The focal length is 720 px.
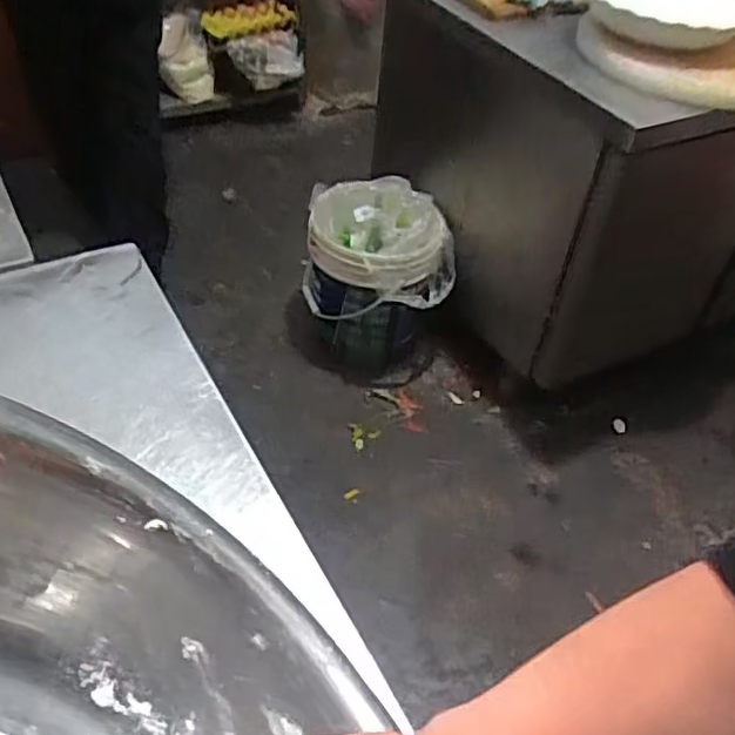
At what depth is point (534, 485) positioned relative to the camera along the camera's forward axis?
1574 millimetres

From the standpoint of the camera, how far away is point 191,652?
0.428 m

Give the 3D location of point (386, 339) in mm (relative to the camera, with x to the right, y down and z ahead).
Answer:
(45, -65, 1701)

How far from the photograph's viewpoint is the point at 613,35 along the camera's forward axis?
123.3 centimetres

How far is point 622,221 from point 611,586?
72.0 centimetres

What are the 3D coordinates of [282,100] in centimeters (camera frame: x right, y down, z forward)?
(-30.6, -96.1, 260.7)

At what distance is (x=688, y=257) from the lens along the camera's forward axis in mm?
1494

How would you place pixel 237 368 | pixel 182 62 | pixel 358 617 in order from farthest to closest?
pixel 182 62, pixel 237 368, pixel 358 617

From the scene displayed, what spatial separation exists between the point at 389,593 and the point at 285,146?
1.548 meters

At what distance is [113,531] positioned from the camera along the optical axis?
41.2 cm

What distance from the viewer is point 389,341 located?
1704mm

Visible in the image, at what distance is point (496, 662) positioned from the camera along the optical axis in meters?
1.294

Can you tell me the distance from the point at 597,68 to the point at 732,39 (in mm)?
231

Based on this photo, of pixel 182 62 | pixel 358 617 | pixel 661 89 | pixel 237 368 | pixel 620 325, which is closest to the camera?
pixel 661 89

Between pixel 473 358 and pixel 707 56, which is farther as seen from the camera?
pixel 473 358

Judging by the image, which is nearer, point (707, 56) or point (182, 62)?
point (707, 56)

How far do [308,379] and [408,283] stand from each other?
0.334 meters

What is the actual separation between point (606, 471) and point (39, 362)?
131.8 centimetres

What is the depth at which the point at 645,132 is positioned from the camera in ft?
3.692

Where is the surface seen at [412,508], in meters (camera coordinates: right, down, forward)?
(0.096, 0.301, 1.540)

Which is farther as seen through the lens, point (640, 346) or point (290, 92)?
point (290, 92)

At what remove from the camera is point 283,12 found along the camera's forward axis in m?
2.363

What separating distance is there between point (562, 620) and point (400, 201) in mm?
936
